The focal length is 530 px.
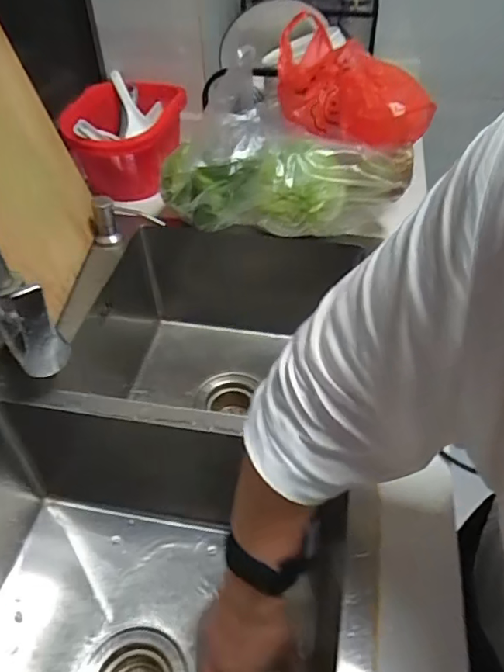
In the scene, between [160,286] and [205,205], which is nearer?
[205,205]

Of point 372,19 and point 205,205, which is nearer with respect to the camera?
point 205,205

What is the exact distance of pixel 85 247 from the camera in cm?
74.0

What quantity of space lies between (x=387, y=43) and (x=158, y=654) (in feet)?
3.813

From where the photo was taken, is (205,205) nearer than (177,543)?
No

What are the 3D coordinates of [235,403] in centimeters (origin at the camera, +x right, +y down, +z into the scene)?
(-2.7, 10.8, 85.9)

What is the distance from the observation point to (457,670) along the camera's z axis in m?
0.409

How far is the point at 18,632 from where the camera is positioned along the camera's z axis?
0.586m

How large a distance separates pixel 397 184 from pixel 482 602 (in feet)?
1.586

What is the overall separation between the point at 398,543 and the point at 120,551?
0.339 meters

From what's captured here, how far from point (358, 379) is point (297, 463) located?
80mm

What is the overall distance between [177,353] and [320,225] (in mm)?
314

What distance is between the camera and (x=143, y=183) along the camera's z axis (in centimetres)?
84.2

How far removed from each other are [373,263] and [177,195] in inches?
18.23

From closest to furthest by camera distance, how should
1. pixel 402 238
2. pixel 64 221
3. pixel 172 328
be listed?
pixel 402 238, pixel 64 221, pixel 172 328

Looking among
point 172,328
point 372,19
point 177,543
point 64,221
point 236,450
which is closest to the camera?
point 236,450

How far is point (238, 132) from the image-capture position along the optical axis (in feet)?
2.342

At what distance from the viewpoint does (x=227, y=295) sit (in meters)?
1.178

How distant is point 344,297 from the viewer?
1.047 feet

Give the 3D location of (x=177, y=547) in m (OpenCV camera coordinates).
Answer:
(-0.089, 0.254, 0.640)

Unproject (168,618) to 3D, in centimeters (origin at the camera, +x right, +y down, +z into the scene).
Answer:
(-9.3, 31.4, 59.2)

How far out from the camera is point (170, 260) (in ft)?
3.408

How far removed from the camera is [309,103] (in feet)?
2.445
